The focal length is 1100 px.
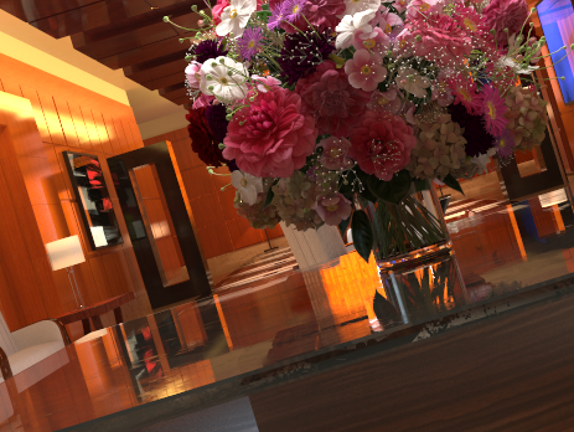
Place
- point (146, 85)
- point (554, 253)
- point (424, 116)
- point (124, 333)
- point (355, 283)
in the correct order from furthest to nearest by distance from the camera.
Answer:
point (146, 85), point (124, 333), point (355, 283), point (424, 116), point (554, 253)

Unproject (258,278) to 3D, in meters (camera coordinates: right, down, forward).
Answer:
(-0.43, 0.97, 17.05)

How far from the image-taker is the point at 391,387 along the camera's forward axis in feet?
4.26

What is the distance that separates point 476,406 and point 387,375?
11cm

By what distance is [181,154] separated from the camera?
29.1 meters

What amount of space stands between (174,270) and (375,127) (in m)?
20.2

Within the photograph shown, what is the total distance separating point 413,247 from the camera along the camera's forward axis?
6.23 ft

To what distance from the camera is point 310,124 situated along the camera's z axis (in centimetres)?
171

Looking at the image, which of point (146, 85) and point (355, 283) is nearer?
point (355, 283)

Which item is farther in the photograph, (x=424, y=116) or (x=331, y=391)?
(x=424, y=116)

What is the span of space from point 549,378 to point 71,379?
0.76 meters

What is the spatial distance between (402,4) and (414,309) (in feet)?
2.29

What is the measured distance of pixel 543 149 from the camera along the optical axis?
17183 mm

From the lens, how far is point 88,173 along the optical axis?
54.2 feet

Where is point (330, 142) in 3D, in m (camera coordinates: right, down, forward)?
(0.07, -0.12, 1.77)

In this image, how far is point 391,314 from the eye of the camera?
1269 millimetres

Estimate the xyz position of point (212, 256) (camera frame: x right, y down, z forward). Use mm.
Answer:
(-1946, 1058, 29135)

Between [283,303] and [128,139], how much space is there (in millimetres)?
19453

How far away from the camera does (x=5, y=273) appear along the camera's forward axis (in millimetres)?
12692

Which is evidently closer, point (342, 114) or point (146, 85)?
point (342, 114)

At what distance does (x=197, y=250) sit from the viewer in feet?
57.4

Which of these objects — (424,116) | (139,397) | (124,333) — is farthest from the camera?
(124,333)

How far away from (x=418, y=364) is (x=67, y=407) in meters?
0.43
